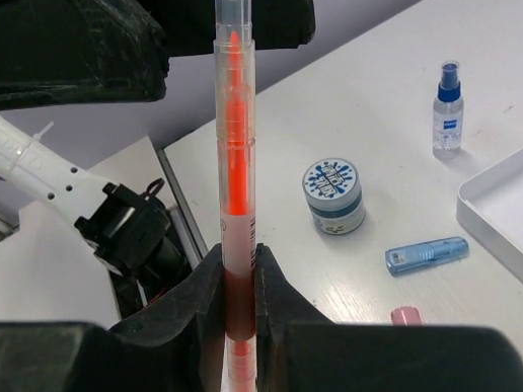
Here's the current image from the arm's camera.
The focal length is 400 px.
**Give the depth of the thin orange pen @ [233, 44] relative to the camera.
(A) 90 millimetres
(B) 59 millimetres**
A

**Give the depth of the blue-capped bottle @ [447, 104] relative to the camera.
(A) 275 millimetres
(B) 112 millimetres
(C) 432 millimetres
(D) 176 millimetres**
C

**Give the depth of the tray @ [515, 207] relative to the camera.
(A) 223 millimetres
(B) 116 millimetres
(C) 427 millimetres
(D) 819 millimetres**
C

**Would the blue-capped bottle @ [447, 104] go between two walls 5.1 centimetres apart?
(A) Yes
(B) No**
A

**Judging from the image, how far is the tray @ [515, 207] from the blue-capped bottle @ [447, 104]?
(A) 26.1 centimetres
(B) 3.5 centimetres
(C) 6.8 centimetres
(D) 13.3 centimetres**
D

